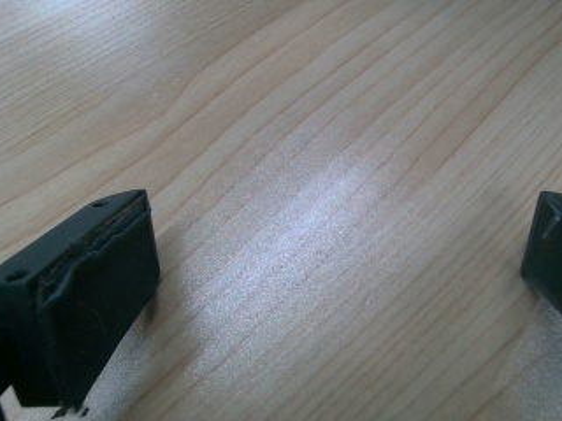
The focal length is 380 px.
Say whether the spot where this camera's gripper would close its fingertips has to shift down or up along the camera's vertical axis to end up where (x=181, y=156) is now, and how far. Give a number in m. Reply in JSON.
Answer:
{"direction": "up", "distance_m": 0.018}

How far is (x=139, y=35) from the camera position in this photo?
13.3cm

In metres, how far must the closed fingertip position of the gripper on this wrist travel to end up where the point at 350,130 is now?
0.03

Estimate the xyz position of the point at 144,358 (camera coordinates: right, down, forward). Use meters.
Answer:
(-0.032, 0.035, 0.094)

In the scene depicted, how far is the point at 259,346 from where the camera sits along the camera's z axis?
93 mm

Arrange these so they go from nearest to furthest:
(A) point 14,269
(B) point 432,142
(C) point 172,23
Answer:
1. (A) point 14,269
2. (B) point 432,142
3. (C) point 172,23

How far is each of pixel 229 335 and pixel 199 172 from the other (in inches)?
1.82

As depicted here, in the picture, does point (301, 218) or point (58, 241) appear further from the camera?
point (301, 218)

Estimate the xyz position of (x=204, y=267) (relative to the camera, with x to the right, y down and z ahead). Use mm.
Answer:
(-19, 15, 101)

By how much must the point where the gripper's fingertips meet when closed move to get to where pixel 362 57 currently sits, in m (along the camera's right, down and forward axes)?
(0.007, -0.053, 0.015)

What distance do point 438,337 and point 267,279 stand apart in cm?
4.5

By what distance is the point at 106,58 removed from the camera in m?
0.13

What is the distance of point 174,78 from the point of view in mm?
125

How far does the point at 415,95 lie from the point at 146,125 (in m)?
0.08

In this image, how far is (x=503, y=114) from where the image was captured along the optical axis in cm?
11.4

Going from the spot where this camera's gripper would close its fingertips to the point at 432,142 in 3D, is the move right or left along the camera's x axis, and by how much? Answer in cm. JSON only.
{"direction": "right", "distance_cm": 2.5}

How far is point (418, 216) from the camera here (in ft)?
0.34

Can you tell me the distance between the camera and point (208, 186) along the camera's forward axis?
0.11m

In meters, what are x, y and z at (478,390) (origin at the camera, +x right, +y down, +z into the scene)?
(0.047, 0.043, 0.086)

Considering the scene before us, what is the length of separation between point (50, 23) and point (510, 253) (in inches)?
6.47

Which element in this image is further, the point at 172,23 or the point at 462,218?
the point at 172,23

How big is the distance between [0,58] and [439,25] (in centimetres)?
14.7

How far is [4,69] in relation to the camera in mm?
130

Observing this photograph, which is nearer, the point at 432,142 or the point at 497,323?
the point at 497,323

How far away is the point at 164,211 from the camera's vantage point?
0.11m

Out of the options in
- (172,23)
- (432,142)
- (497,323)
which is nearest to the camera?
(497,323)

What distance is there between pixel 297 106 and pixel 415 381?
0.08 metres
